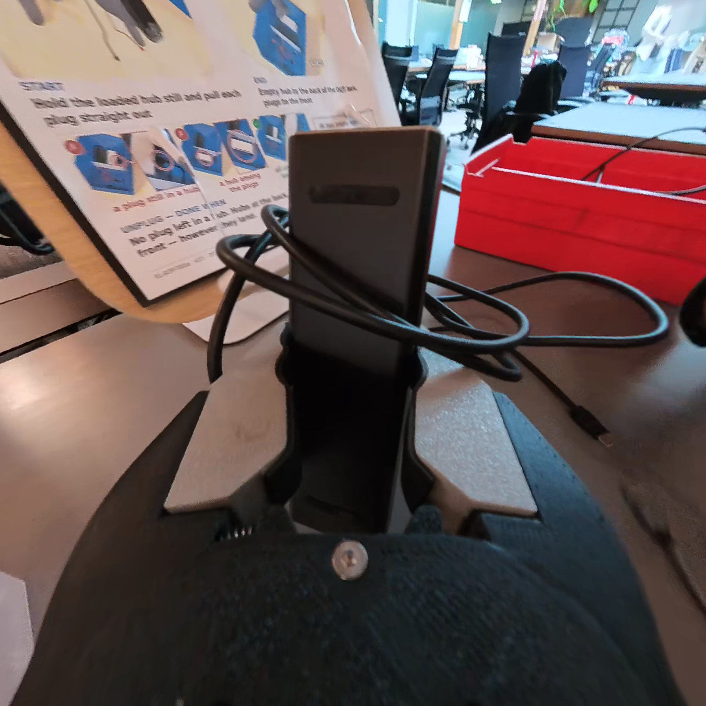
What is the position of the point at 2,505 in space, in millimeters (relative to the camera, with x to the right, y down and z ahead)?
(-213, 93, 181)

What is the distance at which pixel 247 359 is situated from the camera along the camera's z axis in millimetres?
106

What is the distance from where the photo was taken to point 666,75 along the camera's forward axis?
220.2 centimetres

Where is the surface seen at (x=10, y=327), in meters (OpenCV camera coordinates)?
(-0.344, -0.026, 0.298)

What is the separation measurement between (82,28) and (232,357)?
20.9 cm

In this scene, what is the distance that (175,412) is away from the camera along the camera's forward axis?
0.229 metres

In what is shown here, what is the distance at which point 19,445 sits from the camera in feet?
0.684

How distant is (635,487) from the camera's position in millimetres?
191

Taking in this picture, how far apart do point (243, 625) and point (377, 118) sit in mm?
381

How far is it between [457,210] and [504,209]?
19.0 cm

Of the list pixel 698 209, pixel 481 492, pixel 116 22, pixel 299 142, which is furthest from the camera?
pixel 698 209

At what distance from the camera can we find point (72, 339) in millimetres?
285

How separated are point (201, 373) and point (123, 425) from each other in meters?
0.065

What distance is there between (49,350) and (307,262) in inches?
12.67

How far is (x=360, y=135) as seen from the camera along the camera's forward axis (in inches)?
3.31

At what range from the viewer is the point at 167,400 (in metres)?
0.237

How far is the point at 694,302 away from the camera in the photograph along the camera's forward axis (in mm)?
204

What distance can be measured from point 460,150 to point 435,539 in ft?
16.580

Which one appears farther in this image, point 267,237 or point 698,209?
point 698,209

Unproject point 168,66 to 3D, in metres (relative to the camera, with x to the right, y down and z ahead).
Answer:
(-0.111, -0.172, 0.178)

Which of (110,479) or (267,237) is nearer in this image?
(267,237)

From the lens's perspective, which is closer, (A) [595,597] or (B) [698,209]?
(A) [595,597]

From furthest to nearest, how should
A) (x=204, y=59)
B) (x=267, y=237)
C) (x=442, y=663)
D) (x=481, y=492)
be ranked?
(x=204, y=59) > (x=267, y=237) > (x=481, y=492) > (x=442, y=663)
